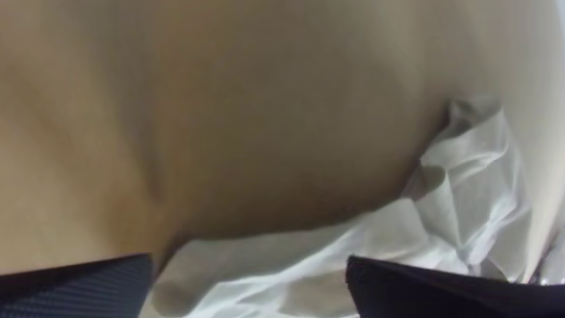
I'm checking: point x=163, y=206 further than 240 millimetres from the camera?
[A] Yes
[B] No
Answer:
B
Estimate the true distance between point x=434, y=239 and point x=228, y=198.
[A] 345 millimetres
[B] 109 millimetres
[C] 194 millimetres
Answer:
B
From the camera's point of view, is point x=308, y=67 more than 100 millimetres away?
[A] No
[B] Yes
Answer:
B
Camera-to-point x=434, y=239 range?
[A] 36 millimetres
[B] 97 millimetres
[C] 160 millimetres
[D] 59 millimetres
Answer:
C
what depth is point x=455, y=222 at
[A] 78 millimetres
[B] 167 millimetres
[C] 37 millimetres
Answer:
B
